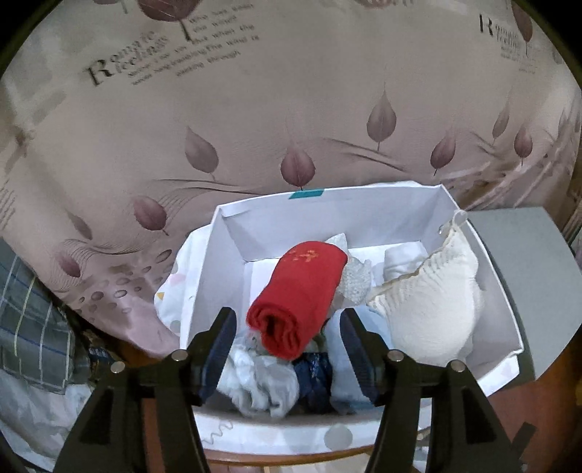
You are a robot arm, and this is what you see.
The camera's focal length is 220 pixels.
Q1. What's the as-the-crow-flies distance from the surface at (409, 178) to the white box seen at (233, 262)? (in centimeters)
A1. 37.6 cm.

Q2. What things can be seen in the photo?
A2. White bin, bundled cloths, patterned fabric, black gripper fingers

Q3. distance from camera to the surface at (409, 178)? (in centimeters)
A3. 39.2 cm.

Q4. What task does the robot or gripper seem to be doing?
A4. Picking up or sorting bundled cloths

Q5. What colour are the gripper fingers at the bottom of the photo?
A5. The gripper fingers are black.

